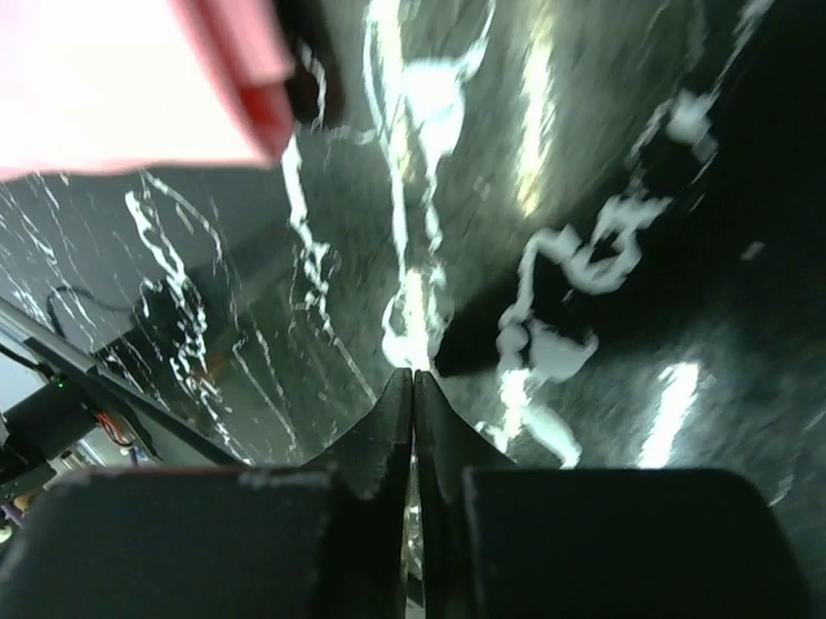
Left or right of the claw is the pink cloth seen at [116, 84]?
Left
Would the pink cloth remain out ahead of the end effector after it moves 21 millimeters forward?
Yes
